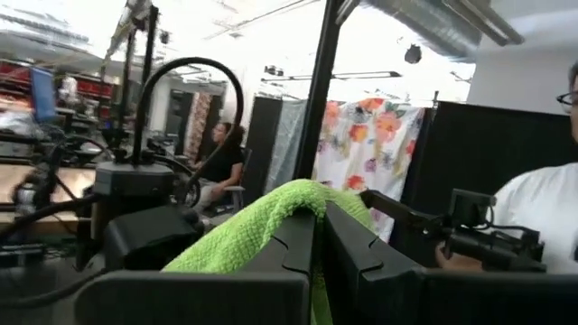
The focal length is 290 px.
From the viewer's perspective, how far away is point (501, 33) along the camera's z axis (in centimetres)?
273.1

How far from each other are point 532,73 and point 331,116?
1826 mm

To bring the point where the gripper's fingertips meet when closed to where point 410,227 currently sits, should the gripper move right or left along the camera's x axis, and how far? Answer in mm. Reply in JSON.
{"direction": "right", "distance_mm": 269}

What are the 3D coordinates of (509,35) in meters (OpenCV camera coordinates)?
(2.021, -1.195, 2.671)

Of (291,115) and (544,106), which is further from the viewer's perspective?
(291,115)

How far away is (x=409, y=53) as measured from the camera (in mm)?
3951

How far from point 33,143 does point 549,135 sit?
11.229 ft

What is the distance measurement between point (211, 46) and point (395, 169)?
419.0cm

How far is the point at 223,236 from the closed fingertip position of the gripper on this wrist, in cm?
3.5

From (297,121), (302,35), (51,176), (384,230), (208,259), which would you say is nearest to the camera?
(208,259)

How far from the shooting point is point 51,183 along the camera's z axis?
4.450 feet

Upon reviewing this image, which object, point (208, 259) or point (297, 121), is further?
point (297, 121)

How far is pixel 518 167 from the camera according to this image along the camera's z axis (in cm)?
152.2

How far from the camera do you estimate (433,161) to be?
1.778 meters

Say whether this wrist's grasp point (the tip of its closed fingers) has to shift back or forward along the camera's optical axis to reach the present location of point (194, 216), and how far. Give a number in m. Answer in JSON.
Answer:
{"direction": "forward", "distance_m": 0.103}

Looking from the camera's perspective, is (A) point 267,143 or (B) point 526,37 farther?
(A) point 267,143

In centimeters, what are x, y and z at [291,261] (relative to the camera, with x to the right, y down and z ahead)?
(0.0, 2.1, 6.3)

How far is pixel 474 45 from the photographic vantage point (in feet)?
10.759

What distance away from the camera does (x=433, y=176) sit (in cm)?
178.9

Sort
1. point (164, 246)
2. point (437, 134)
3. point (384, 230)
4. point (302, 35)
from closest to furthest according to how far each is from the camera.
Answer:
point (164, 246) < point (437, 134) < point (384, 230) < point (302, 35)

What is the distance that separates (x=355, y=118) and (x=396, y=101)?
421mm

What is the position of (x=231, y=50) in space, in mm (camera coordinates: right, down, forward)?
(-1035, -2006, 5090)

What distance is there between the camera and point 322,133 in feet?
9.697

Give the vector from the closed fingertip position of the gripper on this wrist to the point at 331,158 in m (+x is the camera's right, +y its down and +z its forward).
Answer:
(0.383, -0.082, 2.712)

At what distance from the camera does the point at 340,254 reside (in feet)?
0.242

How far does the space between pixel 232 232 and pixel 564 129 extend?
190.3 cm

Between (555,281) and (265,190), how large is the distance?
3.879 m
